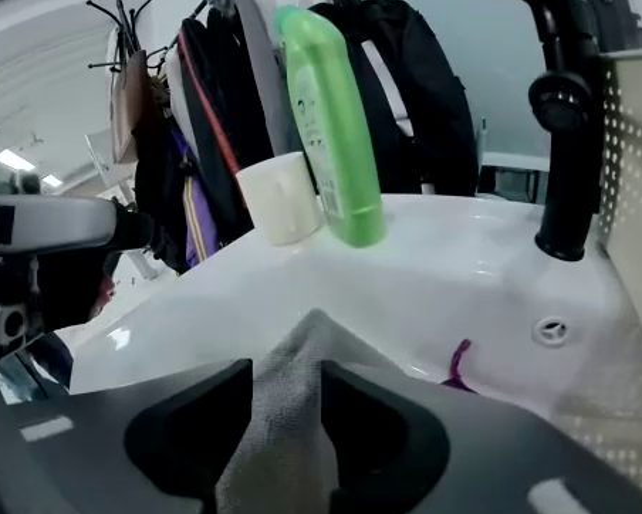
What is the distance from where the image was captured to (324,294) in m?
0.204

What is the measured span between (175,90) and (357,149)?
2.396 feet

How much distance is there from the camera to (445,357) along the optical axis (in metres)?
0.177

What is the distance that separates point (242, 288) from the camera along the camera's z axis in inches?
8.29

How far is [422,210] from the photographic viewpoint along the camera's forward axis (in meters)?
0.226

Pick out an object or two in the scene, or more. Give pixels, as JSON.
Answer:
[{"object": "grey towel", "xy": [279, 439]}]

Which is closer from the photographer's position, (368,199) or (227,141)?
(368,199)

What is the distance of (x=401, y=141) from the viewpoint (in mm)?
341

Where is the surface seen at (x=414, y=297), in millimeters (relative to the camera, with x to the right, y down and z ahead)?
(81, 35, 181)

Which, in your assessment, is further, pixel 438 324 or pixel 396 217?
pixel 396 217

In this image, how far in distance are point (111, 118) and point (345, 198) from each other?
92.2 cm

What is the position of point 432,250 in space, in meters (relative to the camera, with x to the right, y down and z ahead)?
(0.098, -0.005, 0.181)

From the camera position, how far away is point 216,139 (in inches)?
20.42

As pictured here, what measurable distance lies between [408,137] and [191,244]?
2.290ft

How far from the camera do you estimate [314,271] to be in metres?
0.214

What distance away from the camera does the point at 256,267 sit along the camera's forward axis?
0.766ft

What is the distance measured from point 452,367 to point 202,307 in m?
0.246

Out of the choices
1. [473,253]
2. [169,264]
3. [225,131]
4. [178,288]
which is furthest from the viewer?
[169,264]
